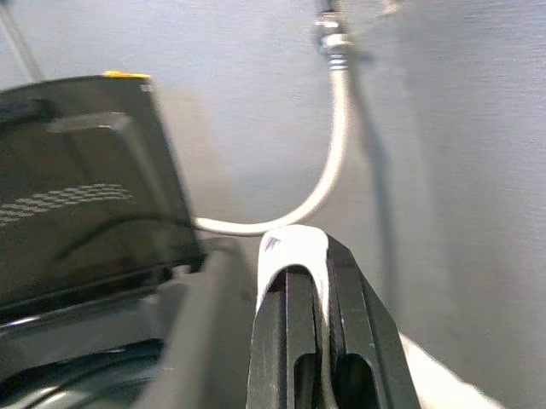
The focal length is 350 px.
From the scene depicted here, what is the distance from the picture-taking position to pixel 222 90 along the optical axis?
1.871 feet

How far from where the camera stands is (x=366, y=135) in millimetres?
580

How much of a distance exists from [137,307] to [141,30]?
426mm

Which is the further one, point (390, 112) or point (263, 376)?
point (390, 112)

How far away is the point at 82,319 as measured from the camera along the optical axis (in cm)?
51.0

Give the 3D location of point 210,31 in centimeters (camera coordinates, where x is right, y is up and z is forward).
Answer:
(-9.8, 26.5, 53.9)

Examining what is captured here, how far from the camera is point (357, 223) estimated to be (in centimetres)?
62.1

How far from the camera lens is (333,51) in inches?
21.28

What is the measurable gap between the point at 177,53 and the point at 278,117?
190 millimetres

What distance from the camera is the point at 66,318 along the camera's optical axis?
1.688ft

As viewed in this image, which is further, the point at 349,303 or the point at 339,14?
the point at 339,14

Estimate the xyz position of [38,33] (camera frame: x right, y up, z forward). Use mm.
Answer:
(-378, 269, 556)

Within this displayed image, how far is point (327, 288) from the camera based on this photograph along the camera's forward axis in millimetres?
79

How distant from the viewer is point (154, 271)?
0.501 m

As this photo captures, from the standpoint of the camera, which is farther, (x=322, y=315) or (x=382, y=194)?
(x=382, y=194)

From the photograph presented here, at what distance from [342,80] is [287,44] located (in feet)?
0.342

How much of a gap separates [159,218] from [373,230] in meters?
0.368

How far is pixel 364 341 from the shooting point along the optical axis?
68 millimetres

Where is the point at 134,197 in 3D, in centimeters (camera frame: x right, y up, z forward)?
(-19.5, 0.5, 48.5)

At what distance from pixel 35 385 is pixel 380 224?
0.614 m

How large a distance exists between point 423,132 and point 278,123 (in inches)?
9.03
